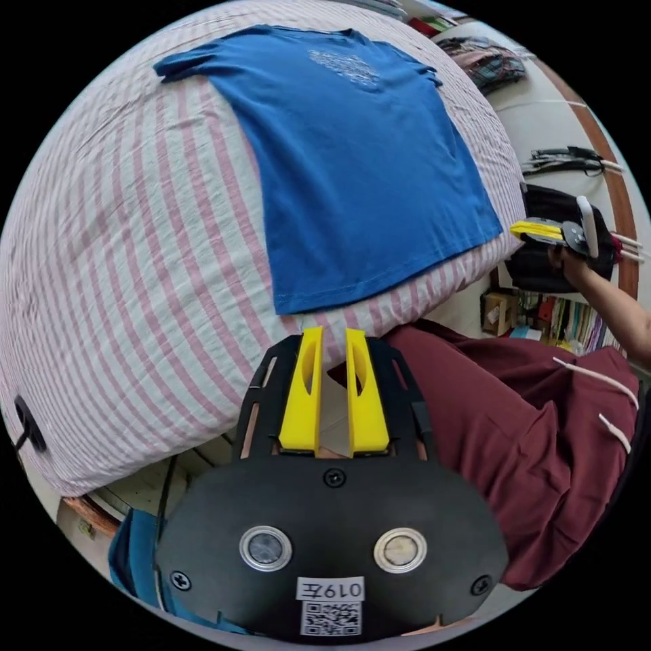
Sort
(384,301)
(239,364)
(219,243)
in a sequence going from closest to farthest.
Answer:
(219,243) < (239,364) < (384,301)

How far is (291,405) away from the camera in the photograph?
0.249 ft

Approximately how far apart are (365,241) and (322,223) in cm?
6.3

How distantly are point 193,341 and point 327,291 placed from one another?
18.0 centimetres

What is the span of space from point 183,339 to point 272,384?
18.8 cm

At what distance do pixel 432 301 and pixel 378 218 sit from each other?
0.176 metres

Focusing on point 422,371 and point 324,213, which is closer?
point 324,213

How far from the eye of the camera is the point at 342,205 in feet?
0.725

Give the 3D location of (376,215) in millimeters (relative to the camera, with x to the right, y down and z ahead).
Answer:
(68, -163, 238)

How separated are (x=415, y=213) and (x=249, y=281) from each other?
27.2cm

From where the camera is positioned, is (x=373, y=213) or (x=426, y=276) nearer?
(x=373, y=213)

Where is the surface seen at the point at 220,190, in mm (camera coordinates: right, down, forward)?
(-130, -168, 171)

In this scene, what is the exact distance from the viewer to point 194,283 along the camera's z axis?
0.188 meters

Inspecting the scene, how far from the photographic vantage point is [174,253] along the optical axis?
17.3 cm

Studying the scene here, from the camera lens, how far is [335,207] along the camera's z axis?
0.219 m

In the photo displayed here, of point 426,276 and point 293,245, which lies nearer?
point 293,245

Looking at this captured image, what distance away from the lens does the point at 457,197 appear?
282mm

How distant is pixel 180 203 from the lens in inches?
6.21

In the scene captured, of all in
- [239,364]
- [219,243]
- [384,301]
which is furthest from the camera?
[384,301]

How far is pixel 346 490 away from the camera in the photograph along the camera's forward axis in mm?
43

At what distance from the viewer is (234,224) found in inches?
7.47

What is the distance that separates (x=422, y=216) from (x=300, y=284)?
234mm

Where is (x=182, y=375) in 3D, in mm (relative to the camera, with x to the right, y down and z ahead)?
(-188, 58, 201)
